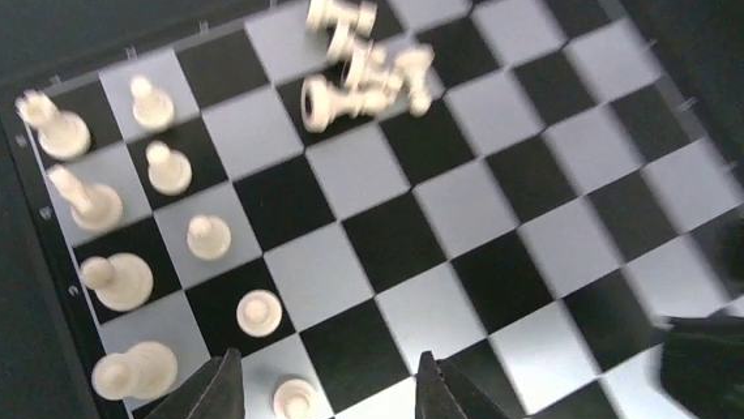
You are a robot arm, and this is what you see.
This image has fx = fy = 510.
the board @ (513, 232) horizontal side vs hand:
right
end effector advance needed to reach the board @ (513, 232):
10.7 cm
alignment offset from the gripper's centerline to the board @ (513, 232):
right by 7.1 cm, down by 2.4 cm
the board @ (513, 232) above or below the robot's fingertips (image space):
above
